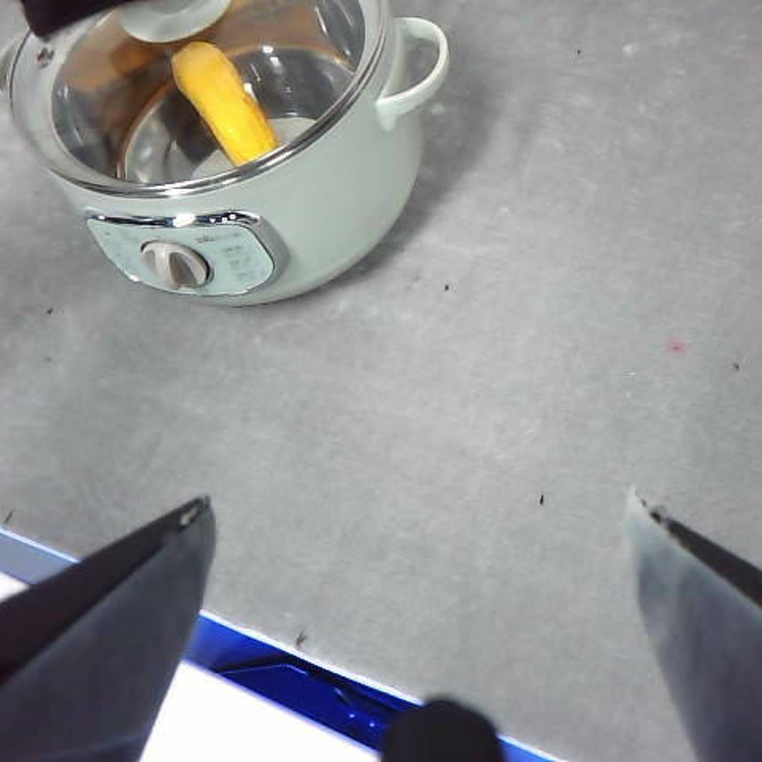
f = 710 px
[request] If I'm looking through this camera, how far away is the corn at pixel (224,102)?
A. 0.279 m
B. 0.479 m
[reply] B.
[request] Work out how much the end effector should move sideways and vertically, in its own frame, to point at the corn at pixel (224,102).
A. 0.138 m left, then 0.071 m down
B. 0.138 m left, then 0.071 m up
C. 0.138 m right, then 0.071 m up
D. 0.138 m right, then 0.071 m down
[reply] B.
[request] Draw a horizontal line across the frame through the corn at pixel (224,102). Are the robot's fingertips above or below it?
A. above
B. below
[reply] B.
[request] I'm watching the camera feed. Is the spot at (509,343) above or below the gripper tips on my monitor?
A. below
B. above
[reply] B.
